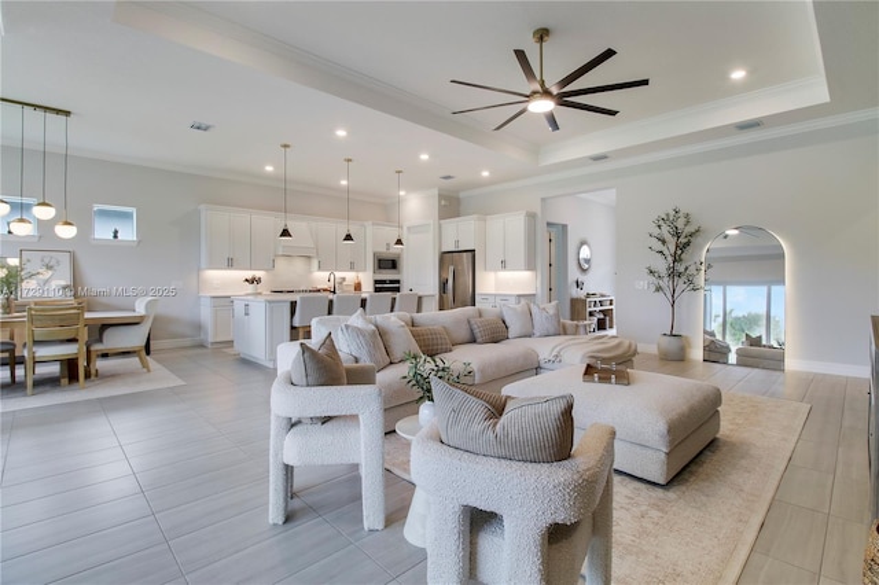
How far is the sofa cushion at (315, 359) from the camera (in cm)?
212.9
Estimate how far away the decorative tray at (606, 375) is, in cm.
304.7
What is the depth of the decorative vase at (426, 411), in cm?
246.1
